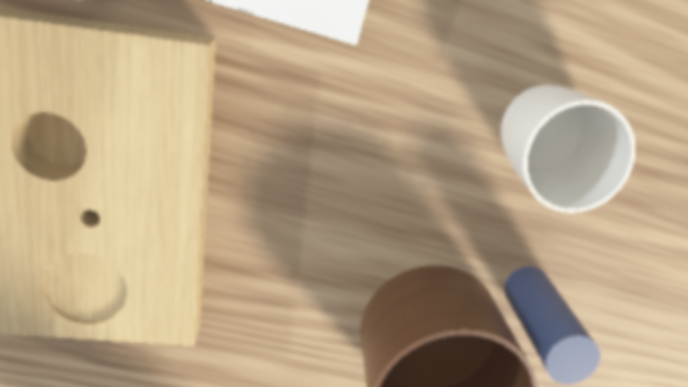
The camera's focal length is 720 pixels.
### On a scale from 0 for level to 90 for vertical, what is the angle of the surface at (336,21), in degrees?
approx. 0°

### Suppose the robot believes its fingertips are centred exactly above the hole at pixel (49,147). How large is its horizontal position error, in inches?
approx. 5.3 inches

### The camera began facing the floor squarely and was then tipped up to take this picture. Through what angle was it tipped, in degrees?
approx. 20°

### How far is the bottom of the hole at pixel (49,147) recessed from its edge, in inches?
approx. 0.9 inches

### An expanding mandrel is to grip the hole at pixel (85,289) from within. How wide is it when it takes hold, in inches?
approx. 1.6 inches

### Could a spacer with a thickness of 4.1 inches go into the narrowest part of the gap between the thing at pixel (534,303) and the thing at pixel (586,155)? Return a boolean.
false

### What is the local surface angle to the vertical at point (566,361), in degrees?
approx. 90°

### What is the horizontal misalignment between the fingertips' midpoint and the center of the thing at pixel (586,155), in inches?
approx. 4.9 inches

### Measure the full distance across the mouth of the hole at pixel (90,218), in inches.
approx. 0.4 inches

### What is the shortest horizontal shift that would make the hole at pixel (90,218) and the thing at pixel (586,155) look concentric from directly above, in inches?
approx. 9.3 inches

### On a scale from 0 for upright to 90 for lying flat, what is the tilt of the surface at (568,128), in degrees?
approx. 89°

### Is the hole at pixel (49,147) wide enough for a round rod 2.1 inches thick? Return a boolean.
false

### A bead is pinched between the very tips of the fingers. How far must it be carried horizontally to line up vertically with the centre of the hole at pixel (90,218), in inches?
approx. 5.4 inches

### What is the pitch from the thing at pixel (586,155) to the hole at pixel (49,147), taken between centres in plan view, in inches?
approx. 9.7 inches

